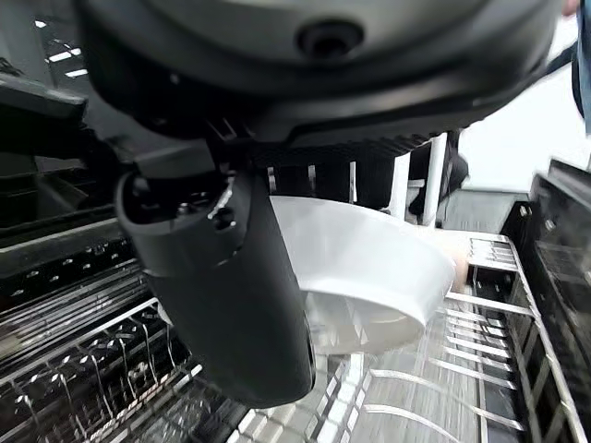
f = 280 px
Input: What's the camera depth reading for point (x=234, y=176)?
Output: 2.4 inches
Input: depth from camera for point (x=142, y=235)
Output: 2.3 inches
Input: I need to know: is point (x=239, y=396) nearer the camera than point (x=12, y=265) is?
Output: Yes
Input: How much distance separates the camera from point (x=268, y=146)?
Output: 2.4 inches
